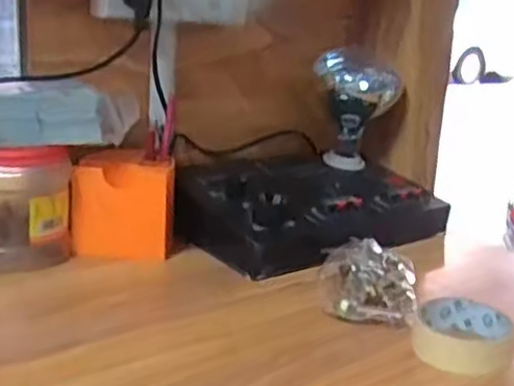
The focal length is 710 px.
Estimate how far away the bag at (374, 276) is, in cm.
70.3
